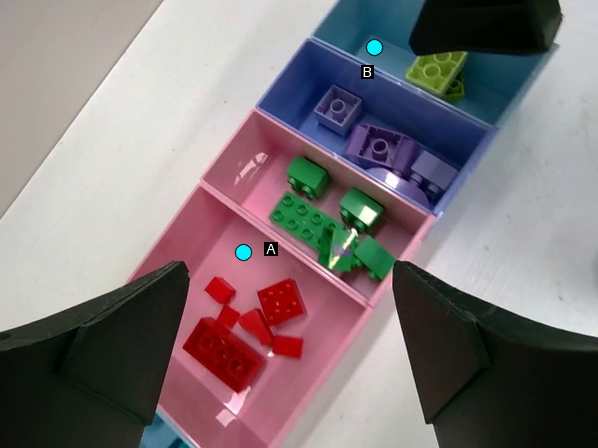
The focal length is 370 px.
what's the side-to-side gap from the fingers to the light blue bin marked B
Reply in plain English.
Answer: The TCP must translate sideways to align with the light blue bin marked B, by 7.9 cm to the right.
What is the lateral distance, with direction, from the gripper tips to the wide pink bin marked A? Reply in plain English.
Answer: Relative to the jaws, the side-to-side position of the wide pink bin marked A is 4.8 cm to the left.
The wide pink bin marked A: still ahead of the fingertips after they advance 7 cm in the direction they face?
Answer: yes
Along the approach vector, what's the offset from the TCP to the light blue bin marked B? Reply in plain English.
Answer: The remaining forward travel before the fingers are even with the light blue bin marked B is 28.6 cm.
